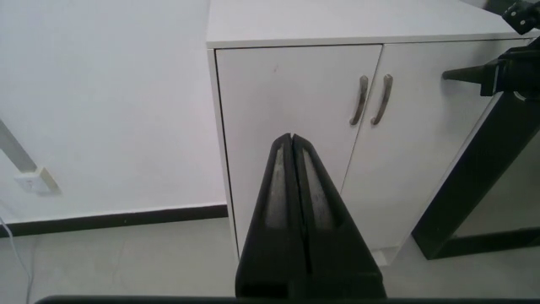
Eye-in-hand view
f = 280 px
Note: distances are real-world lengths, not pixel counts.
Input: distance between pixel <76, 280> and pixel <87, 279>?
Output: The vector from pixel <76, 280> to pixel <87, 279> has a length of 3.0 centimetres.
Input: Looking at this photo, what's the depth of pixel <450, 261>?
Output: Pixel <450, 261> is at a depth of 83.5 centimetres.
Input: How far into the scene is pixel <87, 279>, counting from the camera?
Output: The range from the camera to pixel <87, 279> is 77.0 centimetres.
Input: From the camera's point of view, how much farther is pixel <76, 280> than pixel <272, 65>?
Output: From the viewpoint, pixel <76, 280> is farther than pixel <272, 65> by approximately 43.3 centimetres.
